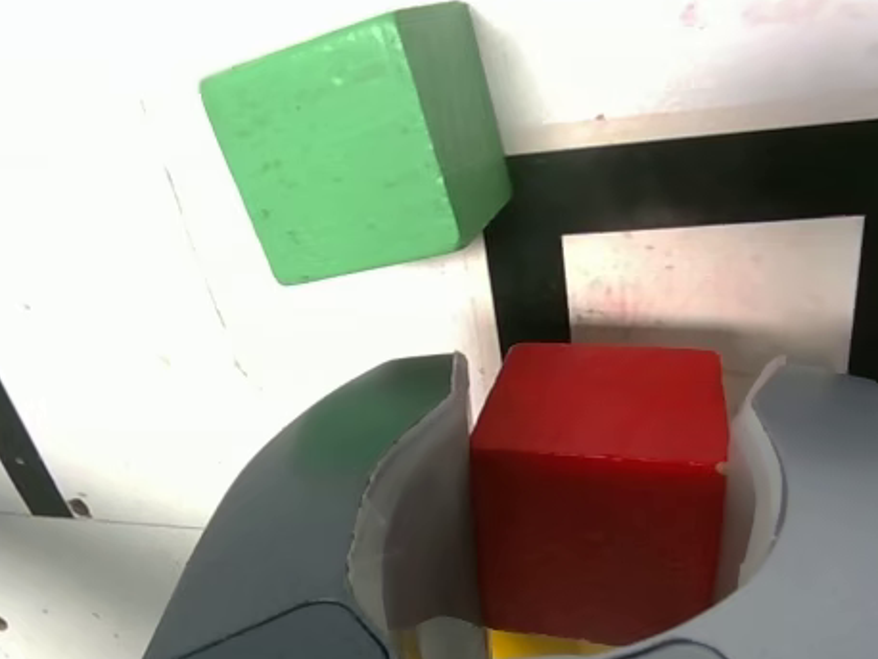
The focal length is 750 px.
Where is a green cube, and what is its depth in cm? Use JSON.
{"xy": [359, 133], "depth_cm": 12.6}
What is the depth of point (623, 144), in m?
0.154
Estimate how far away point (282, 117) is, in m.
0.128
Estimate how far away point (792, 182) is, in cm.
14.9
